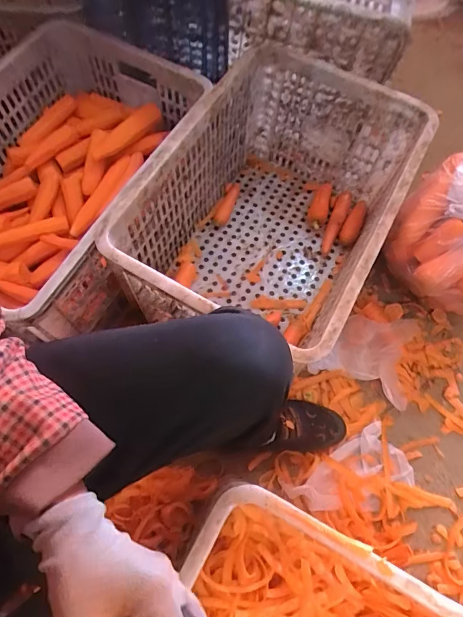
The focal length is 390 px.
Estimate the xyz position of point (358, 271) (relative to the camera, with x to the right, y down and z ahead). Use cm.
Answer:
(17.4, -5.0, 53.6)

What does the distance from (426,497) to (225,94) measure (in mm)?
753

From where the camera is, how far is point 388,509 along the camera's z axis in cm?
67.1

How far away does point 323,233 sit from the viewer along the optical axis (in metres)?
0.830

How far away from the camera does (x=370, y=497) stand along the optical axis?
674mm

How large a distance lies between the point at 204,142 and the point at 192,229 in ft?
0.686

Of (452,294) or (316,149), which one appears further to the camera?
(316,149)

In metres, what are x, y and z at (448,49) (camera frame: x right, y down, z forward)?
(0.599, -0.715, 1.084)

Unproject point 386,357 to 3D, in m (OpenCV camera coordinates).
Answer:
(0.294, 0.093, 0.743)

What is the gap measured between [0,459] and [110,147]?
57.6 cm

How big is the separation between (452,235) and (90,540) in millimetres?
600

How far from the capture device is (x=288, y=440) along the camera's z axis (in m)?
0.657

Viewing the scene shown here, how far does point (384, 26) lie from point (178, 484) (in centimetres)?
84.2

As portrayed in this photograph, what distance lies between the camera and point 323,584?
475 mm

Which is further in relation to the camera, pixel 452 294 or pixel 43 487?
pixel 452 294

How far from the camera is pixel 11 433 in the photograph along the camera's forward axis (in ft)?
0.949

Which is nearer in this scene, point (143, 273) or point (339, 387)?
point (143, 273)

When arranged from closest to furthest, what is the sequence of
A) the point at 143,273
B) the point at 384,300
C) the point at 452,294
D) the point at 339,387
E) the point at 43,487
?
the point at 43,487 < the point at 143,273 < the point at 452,294 < the point at 339,387 < the point at 384,300

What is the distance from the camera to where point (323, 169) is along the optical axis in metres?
0.832

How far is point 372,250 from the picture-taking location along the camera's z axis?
54.3cm

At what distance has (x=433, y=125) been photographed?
639 millimetres

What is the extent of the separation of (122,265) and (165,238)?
20.3 cm

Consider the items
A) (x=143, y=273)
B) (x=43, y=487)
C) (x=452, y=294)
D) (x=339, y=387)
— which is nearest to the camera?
(x=43, y=487)
